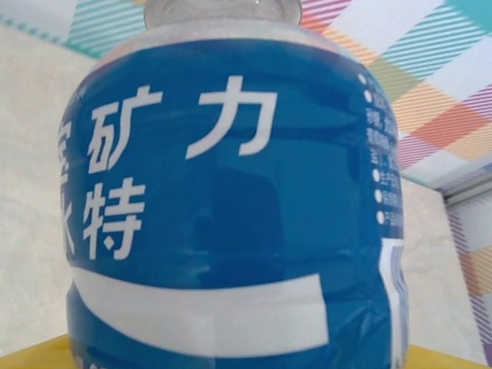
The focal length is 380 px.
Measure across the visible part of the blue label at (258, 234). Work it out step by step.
Actual size ≈ 6.4 cm
Edge pixels: (64, 245), (402, 227)
Size in pixels = √((402 - 64)² + (245 - 227)²) = 338 px
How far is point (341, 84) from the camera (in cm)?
6.4
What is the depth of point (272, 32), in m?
0.066
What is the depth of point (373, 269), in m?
0.062
